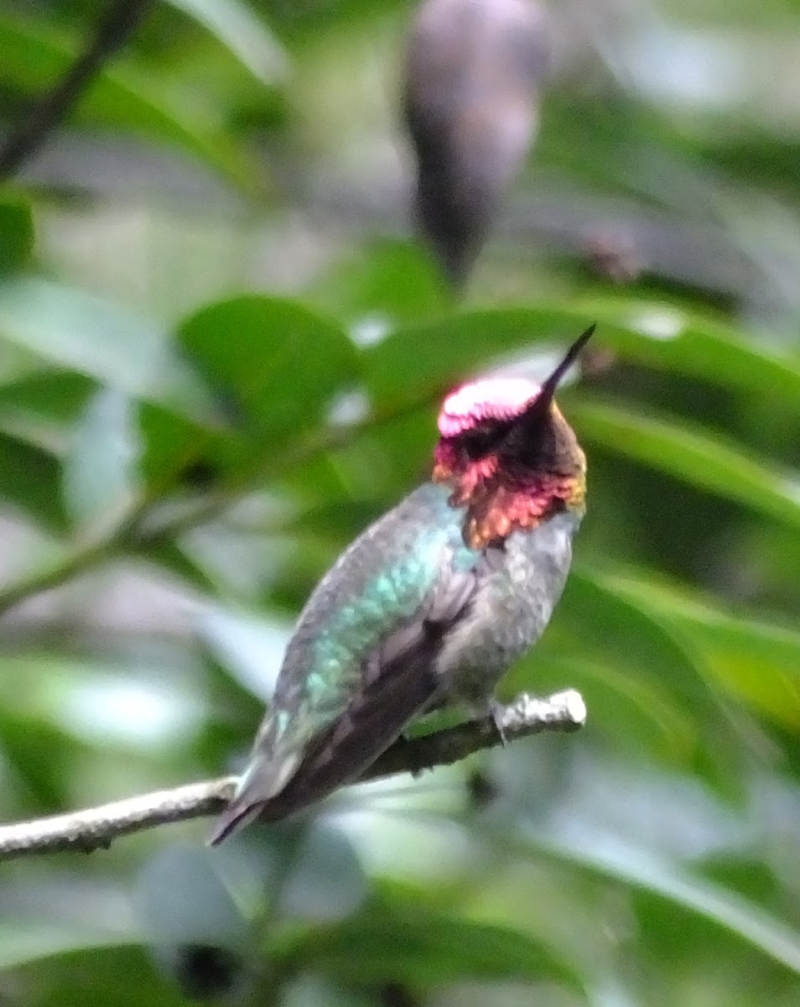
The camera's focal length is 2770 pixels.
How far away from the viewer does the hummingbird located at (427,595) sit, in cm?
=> 40.5 cm.
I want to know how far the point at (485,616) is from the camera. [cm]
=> 40.2 cm.
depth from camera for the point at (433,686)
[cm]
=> 39.7 cm.
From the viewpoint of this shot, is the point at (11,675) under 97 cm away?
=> Yes.
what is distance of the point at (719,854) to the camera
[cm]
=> 55.1 cm.
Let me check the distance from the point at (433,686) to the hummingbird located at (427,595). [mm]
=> 15 mm.
